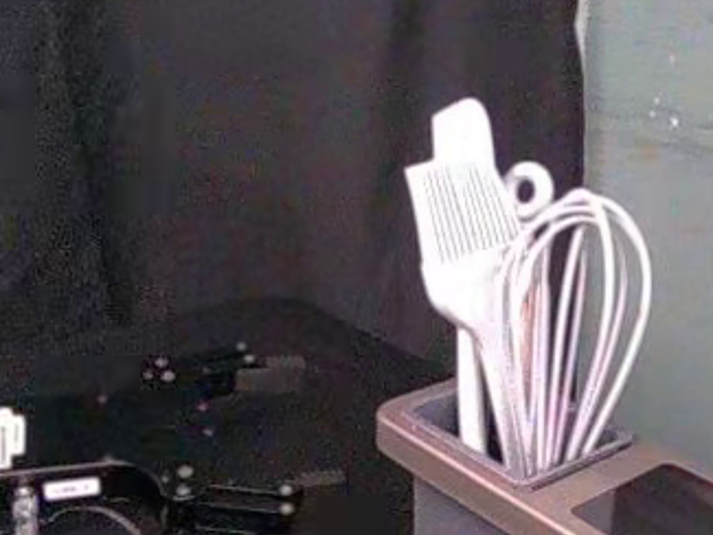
Length of the straight line joining point (189,86) and point (573,426)? Answer in metres. A rough figure will do. Leave out the unit.
0.61
How far does the camera sit from point (661,47)? Answer in metres. A rough figure will do. Leave out the unit.
0.82
Estimate how far from the lens point (573,426) is. Answer in metres. A rough figure will do. Leave out the unit.
0.27
checking depth order, point (446,494) or point (189,86) nearer the camera?
point (446,494)
